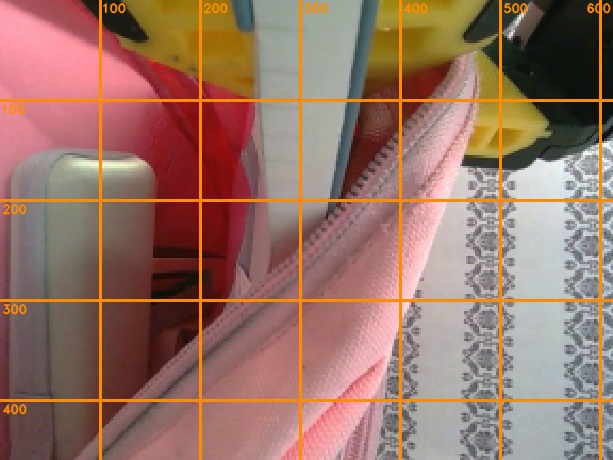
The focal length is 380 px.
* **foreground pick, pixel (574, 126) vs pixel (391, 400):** pixel (574, 126)
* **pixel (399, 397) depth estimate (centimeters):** 61
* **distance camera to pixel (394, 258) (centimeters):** 7
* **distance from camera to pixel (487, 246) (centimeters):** 59
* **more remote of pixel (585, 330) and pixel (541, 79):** pixel (585, 330)
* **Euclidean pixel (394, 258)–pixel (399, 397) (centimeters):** 61
